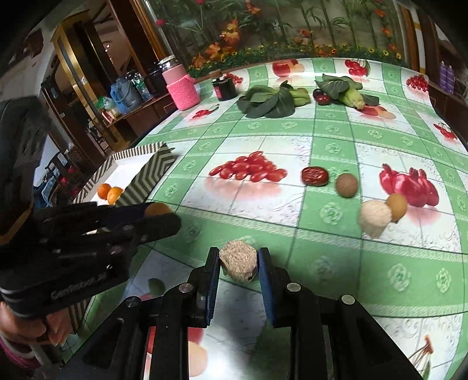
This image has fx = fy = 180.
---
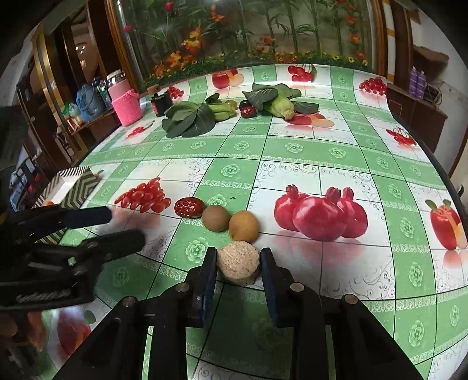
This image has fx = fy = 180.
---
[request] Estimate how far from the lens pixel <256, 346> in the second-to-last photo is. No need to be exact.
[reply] 96 mm.
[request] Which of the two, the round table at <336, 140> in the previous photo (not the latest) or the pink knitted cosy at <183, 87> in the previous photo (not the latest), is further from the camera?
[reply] The pink knitted cosy.
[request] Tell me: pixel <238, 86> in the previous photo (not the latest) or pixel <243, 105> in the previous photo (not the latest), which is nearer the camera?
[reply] Pixel <243, 105> in the previous photo (not the latest).
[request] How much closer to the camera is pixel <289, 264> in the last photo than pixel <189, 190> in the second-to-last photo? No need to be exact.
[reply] 95 mm.
